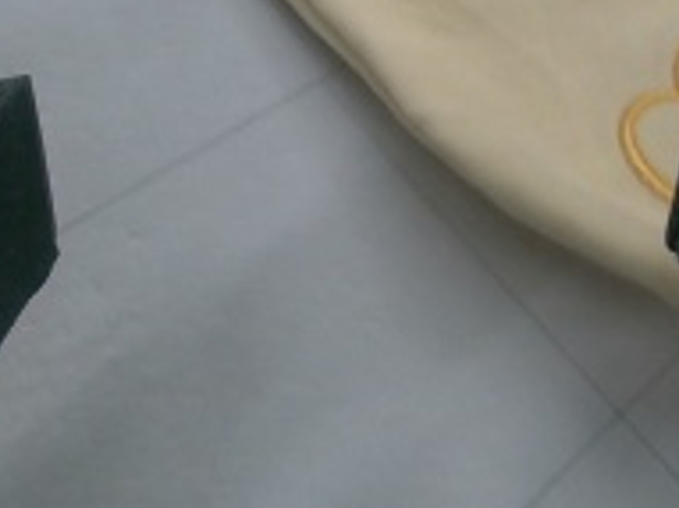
The spot at pixel column 51, row 115 is at a depth of 156 mm.
Relative to the camera, the spot at pixel column 243, row 392 sits at a depth of 141 mm.
Looking through the camera, the spot at pixel column 218, row 246 is about 151 mm away.
